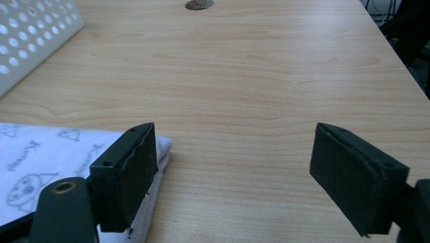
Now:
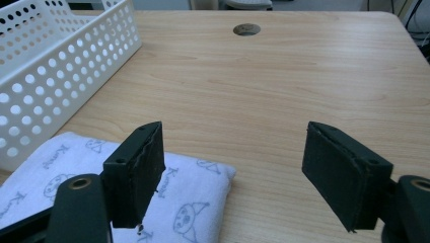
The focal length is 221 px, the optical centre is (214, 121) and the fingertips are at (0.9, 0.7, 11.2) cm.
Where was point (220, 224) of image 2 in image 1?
[154, 203]
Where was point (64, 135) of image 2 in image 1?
out of view
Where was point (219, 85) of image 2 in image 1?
[166, 59]
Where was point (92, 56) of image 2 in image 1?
[14, 33]
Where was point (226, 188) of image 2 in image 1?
[162, 164]
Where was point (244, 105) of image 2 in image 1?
[191, 77]
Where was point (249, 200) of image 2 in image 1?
[190, 174]
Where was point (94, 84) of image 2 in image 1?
[23, 67]
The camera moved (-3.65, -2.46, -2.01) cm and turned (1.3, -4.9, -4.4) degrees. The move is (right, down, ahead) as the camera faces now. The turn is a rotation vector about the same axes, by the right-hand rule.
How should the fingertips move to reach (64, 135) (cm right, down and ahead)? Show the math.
Same point in image 1: out of view, so can't triangulate
Estimated depth: about 22.6 cm
Right of the camera: about -15.5 cm
Down from the camera: about 1.4 cm
Offset = (right, down, depth) - fingertips = (-15.5, 1.4, 22.6) - (0.9, 0.7, 11.2) = (-16.4, 0.7, 11.4) cm
Would closing now pinch that exact spot? no
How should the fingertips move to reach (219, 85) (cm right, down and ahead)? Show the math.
Same point in image 1: (166, 59)
Lens distortion: small
Without the rotation = (166, 59) rotated by (-1.3, 4.9, 4.4) degrees = (190, 62)
Parallax in x = 190 - 219 = -29 px
Pixels from centre = 190 - 214 = -24 px
Depth = (focal length * move right - pixels from centre * move ahead) / parallax = (221 * (-3.65) - (-24) * (-2.01)) / (-29) = (-806.65 - 48.24) / (-29) = -854.89 / (-29) = 29.5 cm
Right of the camera = (x - centre x) * depth / focal length = (219 - 214) * 29.5 / 221 = 0.7 cm
Down from the camera = (y - centre y) * depth / focal length = (85 - 121) * 29.5 / 221 = -4.8 cm
Offset = (right, down, depth) - fingertips = (0.7, -4.8, 29.5) - (0.9, 0.7, 11.2) = (-0.2, -5.5, 18.3) cm
Would closing now pinch that exact spot? no
